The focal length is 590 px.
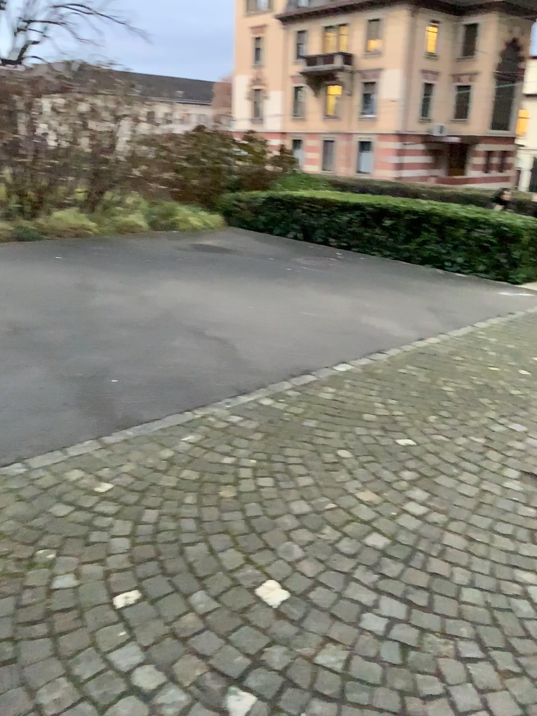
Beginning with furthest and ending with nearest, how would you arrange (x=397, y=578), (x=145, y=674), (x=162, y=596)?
(x=397, y=578) → (x=162, y=596) → (x=145, y=674)

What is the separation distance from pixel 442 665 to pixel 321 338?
3.27 meters

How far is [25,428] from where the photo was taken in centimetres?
324

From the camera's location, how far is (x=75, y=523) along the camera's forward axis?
2441 mm

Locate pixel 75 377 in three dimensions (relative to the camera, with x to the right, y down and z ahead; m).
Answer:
(-1.27, 0.18, 3.93)

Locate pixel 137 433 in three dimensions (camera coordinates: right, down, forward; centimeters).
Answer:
(-71, 45, 322)

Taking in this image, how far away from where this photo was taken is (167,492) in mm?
2688

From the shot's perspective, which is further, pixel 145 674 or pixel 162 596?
pixel 162 596

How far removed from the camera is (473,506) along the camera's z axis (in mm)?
2695

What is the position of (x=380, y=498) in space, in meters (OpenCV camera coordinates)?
(0.52, 0.68, 2.72)

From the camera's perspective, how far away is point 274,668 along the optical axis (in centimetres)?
182

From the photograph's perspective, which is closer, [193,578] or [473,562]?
[193,578]

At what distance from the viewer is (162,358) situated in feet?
14.2

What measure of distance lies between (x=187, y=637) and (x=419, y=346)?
3.45m

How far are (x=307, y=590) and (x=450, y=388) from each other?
2.26m

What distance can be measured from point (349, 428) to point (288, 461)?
21.6 inches

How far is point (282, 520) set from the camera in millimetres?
2531

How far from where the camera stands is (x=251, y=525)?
8.15ft

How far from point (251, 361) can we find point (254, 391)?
56cm

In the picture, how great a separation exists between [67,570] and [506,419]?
264cm

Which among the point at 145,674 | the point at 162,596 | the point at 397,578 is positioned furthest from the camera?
the point at 397,578

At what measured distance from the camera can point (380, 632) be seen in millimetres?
1963

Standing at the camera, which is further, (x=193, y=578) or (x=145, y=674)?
(x=193, y=578)
